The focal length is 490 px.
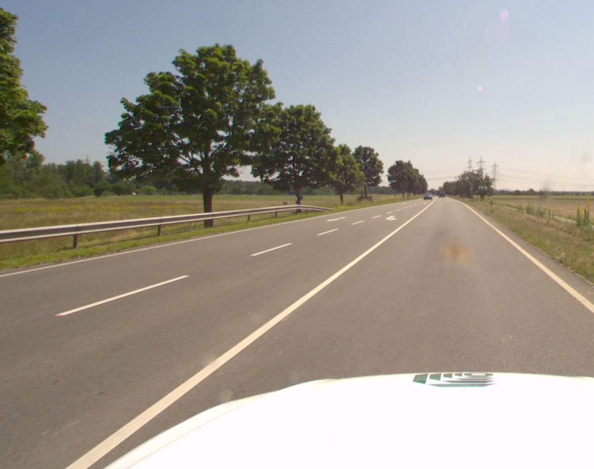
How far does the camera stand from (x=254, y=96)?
2917 centimetres

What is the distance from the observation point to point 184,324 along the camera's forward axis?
21.3ft

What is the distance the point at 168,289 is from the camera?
9113 millimetres

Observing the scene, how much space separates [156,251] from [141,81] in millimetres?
15568

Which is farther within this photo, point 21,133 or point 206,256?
point 21,133

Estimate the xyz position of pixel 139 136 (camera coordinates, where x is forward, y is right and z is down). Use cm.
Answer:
(2562, -686, -460)

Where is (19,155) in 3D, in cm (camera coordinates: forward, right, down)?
(1583, -701, -218)

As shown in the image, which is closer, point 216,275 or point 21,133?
point 216,275

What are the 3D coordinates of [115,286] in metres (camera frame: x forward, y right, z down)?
(9.78, -2.88, 0.83)

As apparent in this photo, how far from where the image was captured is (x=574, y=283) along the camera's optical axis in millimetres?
6970

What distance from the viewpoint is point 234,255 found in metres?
13.6

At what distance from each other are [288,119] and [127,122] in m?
18.0

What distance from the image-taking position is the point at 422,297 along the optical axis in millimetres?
6950

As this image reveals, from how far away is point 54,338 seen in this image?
20.9 feet

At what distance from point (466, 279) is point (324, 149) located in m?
35.6

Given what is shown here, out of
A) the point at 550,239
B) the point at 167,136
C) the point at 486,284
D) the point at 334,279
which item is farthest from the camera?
the point at 167,136

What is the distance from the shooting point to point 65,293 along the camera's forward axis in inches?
372

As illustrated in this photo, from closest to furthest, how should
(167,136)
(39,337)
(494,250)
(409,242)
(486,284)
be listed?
(39,337)
(486,284)
(494,250)
(409,242)
(167,136)

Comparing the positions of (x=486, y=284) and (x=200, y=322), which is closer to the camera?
(x=200, y=322)

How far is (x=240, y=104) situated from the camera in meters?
27.8

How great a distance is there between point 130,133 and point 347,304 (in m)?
21.3

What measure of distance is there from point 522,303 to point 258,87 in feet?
75.3

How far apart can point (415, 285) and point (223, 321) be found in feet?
9.74
